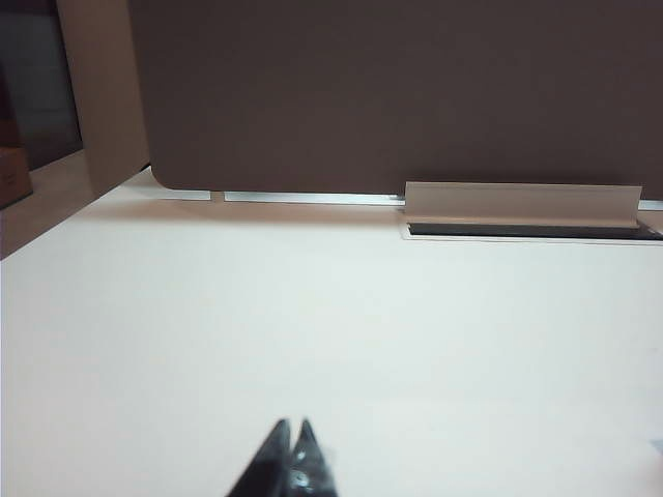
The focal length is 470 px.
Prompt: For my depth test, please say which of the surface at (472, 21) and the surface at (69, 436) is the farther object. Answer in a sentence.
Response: It's the surface at (472, 21).

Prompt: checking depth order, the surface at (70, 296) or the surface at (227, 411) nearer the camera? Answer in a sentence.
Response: The surface at (227, 411) is closer to the camera.

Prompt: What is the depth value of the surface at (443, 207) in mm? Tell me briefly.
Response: Approximately 767 millimetres.

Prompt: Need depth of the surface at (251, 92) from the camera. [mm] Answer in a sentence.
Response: That's 748 millimetres.

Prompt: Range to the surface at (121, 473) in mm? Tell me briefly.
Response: Looks like 300 millimetres.

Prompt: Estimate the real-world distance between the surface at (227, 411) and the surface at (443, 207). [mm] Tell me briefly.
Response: Looks like 522 millimetres.

